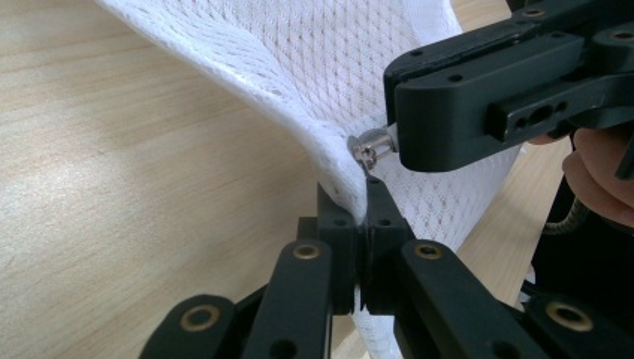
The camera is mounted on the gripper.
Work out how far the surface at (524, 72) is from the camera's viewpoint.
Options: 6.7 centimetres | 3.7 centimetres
6.7 centimetres
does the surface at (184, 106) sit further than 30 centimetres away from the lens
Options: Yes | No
No
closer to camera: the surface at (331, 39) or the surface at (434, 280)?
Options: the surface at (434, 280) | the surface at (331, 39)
the surface at (434, 280)
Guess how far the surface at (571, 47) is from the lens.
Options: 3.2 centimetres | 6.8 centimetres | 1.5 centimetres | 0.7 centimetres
6.8 centimetres
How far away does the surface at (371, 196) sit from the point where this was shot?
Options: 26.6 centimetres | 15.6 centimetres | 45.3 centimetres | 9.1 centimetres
9.1 centimetres
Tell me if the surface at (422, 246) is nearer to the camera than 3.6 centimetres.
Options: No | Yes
No
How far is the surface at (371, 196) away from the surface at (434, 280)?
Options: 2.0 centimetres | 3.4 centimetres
3.4 centimetres
